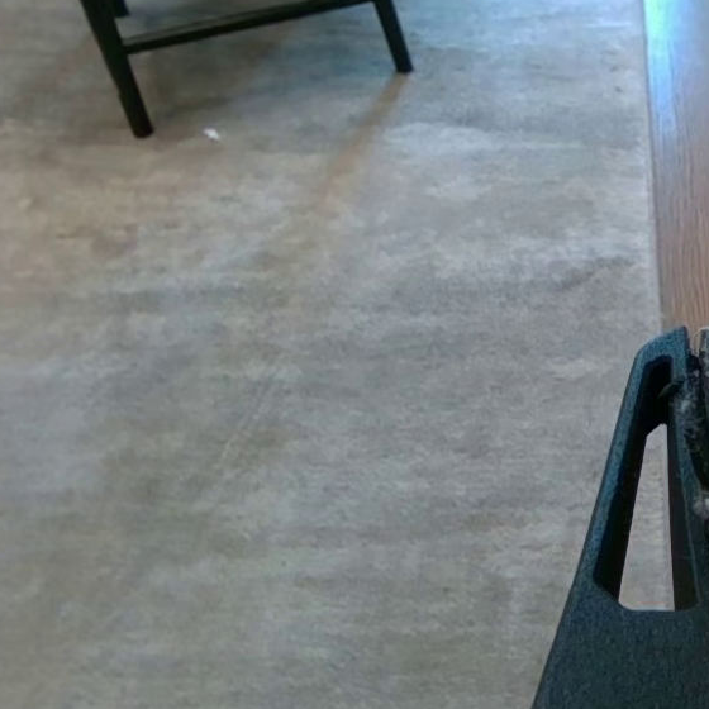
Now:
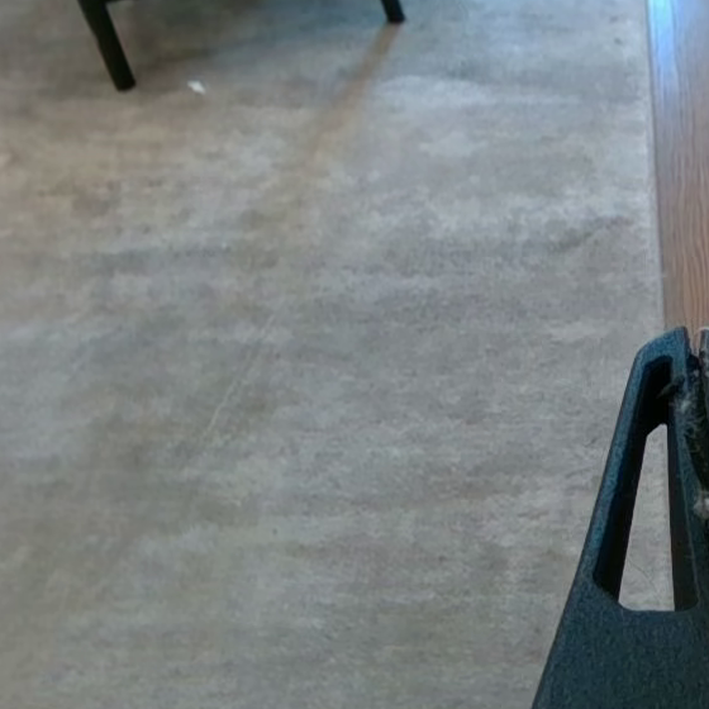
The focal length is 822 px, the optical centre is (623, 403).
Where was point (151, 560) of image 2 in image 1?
[161, 591]
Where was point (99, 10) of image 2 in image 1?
[121, 61]
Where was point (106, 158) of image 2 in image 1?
[124, 202]
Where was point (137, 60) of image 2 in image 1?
[155, 108]
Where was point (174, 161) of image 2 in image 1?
[189, 204]
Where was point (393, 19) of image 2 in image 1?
[401, 69]
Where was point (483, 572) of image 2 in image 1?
[486, 603]
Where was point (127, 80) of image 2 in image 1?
[145, 127]
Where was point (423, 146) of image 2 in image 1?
[430, 189]
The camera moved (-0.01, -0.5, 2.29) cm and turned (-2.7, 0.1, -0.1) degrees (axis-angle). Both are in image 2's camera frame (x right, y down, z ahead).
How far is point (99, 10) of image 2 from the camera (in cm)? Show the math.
Same point in image 1: (121, 61)
Lens distortion: too large to triangulate
Estimated depth ~ 107.8 cm
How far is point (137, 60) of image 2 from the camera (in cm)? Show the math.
Same point in image 1: (155, 108)
Lens distortion: small
Corrected for the turn = (155, 108) rotated by (2.7, -0.1, 0.1) degrees = (145, 62)
Parallax in x = 145 - 137 = 8 px, too small to triangulate
Estimated depth ~ 120.1 cm
